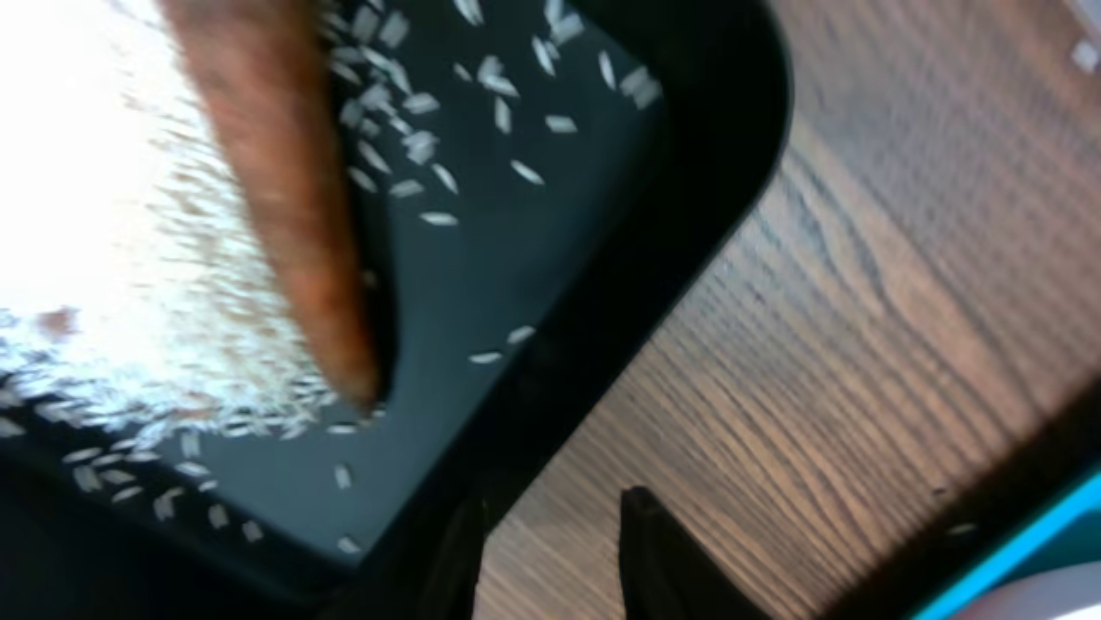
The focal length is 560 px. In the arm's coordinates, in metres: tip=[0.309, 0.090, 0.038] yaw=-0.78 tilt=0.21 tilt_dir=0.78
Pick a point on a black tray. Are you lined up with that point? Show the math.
Black tray: at (475, 427)
Going straight down, the gripper lands at: (549, 407)
Error right in the image: about -0.018 m
Error up in the image: about -0.006 m
Image right, in the arm's axes = (cos(yaw), sin(yaw)) = (cos(-0.78), sin(-0.78)) = (0.711, -0.703)
Image up, in the arm's axes = (-sin(yaw), cos(yaw)) = (0.703, 0.711)
Move = error right * image right + error up * image up = -0.018 * (0.711, -0.703) + (-0.006) * (0.703, 0.711) = (-0.017, 0.008) m
New position = tip + move = (0.309, 0.090) + (-0.017, 0.008) = (0.292, 0.098) m
Length of the move = sqrt((-0.017)^2 + 0.008^2) = 0.019 m
Lined up (within 0.02 m)? 0.019 < 0.02, so yes
